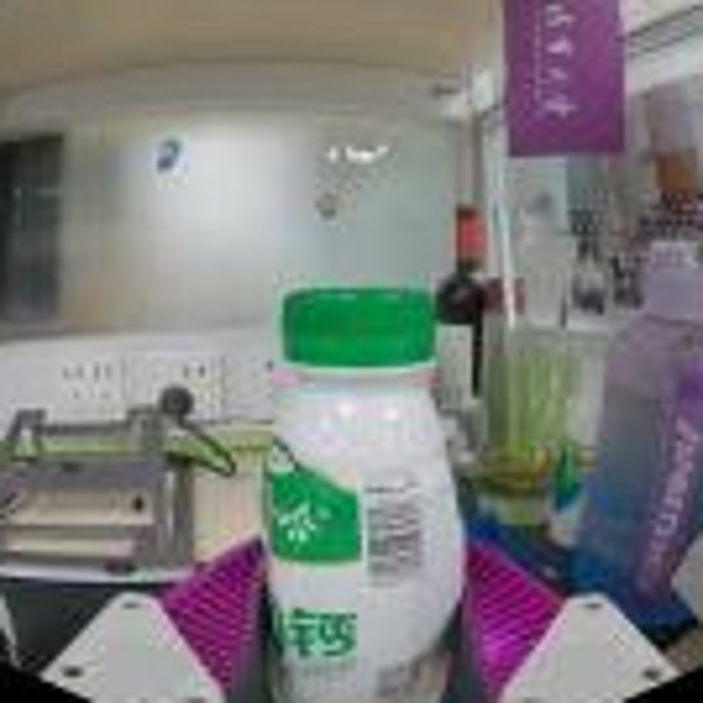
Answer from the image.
How much farther from the viewer is pixel 49,600 than the purple lid @ 700,291? Answer in centimeters. Just the number. -> 4.8
At which pixel can you see a greenish cup, and how far away, in centimeters? -> 532,406, 39.2 cm
